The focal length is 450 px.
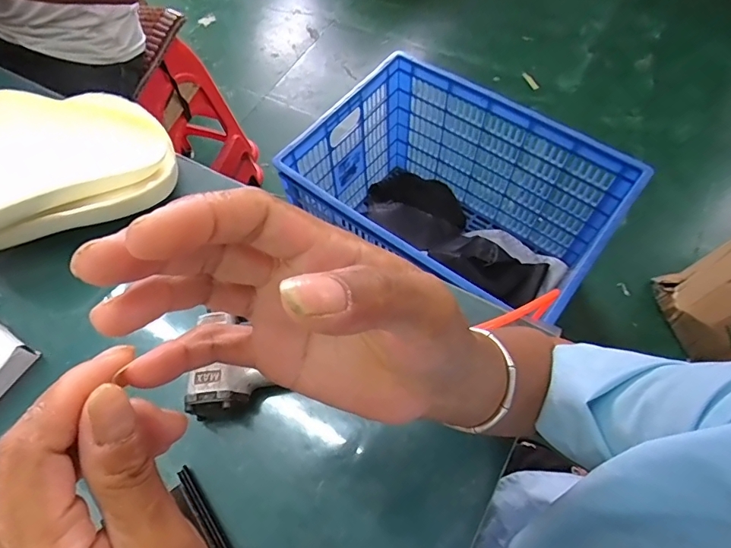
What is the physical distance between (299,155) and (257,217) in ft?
3.115

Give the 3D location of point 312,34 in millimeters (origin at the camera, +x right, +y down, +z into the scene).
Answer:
(-225, -1023, 1928)

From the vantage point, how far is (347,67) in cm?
180.2

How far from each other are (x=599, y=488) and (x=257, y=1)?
2396 millimetres

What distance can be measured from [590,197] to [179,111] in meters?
1.030

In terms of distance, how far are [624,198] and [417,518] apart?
918 millimetres

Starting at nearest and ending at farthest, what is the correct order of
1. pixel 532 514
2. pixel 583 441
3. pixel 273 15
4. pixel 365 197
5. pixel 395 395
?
1. pixel 395 395
2. pixel 583 441
3. pixel 532 514
4. pixel 365 197
5. pixel 273 15

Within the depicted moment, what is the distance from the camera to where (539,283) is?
1.307 m

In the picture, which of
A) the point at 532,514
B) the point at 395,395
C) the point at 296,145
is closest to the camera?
the point at 395,395

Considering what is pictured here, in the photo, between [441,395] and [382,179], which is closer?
[441,395]

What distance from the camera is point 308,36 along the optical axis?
1925 millimetres

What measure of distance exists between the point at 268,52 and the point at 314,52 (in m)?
0.212

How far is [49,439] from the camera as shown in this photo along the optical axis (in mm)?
133

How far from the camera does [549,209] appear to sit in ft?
4.050

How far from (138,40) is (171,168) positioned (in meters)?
0.615

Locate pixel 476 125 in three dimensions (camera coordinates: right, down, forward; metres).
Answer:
(0.280, -0.376, 1.144)

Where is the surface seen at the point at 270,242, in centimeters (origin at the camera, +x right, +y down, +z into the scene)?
(-3.2, -1.1, 15.1)

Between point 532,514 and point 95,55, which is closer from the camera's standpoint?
point 532,514

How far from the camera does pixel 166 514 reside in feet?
0.483

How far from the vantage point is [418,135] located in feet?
4.366

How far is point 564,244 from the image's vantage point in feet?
4.233

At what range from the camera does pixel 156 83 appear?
102.0cm

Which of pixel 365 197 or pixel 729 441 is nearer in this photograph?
pixel 729 441
